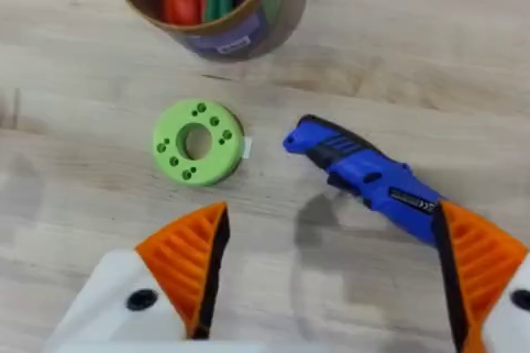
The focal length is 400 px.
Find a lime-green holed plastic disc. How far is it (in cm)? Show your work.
Position in the image: (192, 172)
Opposite edges: (154, 137), (242, 148)
Size in pixels = √((242 − 154)² + (148 − 137)²) = 89 px
Physical size ≈ 8.9 cm
Distance from the camera = focal length × physical size / size in pixels = 400 × 8.9 / 89 = 40.0 cm
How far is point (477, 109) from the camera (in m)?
0.40
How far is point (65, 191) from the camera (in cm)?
43.2
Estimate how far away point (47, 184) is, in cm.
43.4
